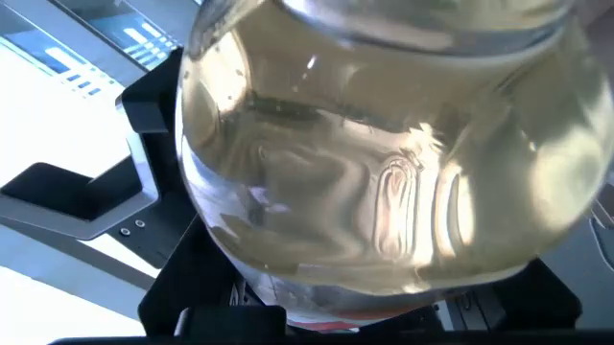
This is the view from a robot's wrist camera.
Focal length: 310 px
Depth reading at the spot at <565, 257>? Report lengths in cm.

Approximately 112.2 cm.

In this picture, how far from the camera is the spot at <589, 300>? Report lengths in cm.

Approximately 99.4 cm.

I'm checking: the spot at <583, 288> further than 60 cm from the camera?

Yes.

What's the z-distance of the spot at <583, 249> from the camera? Report lengths in cm.

Approximately 109.5 cm.

In three-dimensional space, how far apart are the spot at <583, 288> and the spot at <583, 249>? Report lengths in cm.

Approximately 14.8 cm.

